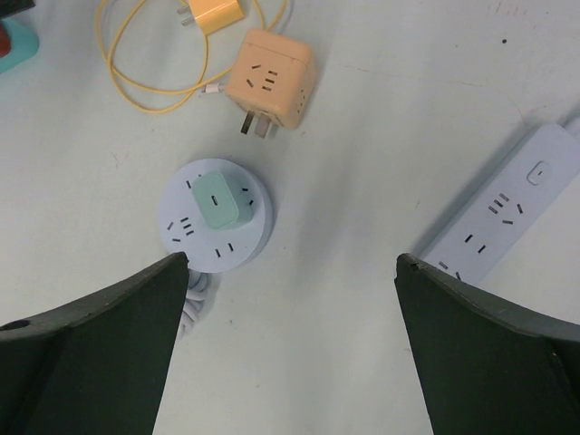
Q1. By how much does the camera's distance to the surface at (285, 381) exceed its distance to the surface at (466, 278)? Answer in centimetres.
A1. Around 5.1 centimeters.

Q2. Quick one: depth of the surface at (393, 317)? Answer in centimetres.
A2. Around 31.0 centimeters.

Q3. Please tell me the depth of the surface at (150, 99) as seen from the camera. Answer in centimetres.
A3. Around 34.8 centimeters.

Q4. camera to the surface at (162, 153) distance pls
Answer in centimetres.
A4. Around 34.6 centimeters.

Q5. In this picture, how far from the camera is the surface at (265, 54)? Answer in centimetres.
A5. Around 27.1 centimeters.

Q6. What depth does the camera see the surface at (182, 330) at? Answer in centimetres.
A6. Around 33.6 centimeters.

